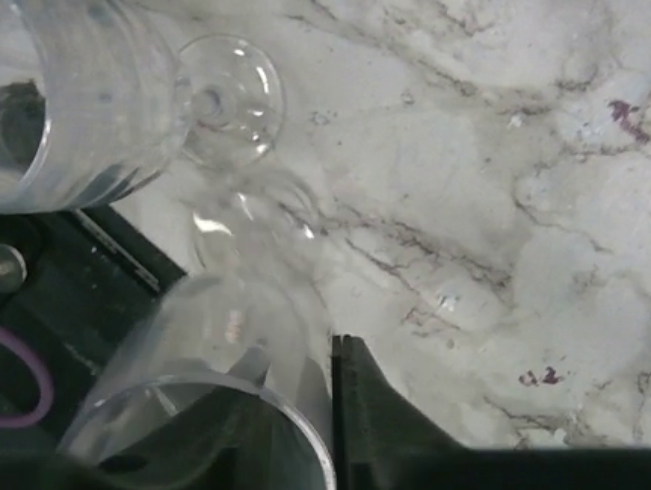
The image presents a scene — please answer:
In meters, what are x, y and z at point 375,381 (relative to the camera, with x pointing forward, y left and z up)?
(0.109, -0.009, -0.025)

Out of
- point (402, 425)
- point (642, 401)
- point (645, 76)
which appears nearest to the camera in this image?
point (402, 425)

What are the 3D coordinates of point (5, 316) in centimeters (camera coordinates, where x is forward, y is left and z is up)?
(36.4, 19.7, -4.4)

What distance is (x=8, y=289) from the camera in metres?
0.36

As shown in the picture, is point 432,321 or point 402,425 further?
point 432,321

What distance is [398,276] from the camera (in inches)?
12.25

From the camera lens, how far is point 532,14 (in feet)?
0.89

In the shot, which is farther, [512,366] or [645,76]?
[512,366]

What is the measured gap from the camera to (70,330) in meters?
0.36

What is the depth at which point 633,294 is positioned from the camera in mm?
287

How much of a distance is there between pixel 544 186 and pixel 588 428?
0.13 m

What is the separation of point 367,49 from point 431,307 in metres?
0.13

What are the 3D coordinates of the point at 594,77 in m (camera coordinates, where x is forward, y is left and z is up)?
(0.272, -0.124, 0.077)

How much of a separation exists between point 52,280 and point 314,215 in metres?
0.17

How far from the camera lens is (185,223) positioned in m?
0.33

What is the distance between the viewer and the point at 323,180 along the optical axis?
309mm

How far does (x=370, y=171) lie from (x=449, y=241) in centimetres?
5.3

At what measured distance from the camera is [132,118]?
0.17 metres

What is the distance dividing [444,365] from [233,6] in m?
0.21

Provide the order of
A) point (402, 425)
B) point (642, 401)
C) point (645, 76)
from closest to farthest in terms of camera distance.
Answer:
point (402, 425) → point (645, 76) → point (642, 401)

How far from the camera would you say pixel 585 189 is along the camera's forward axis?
0.28 metres
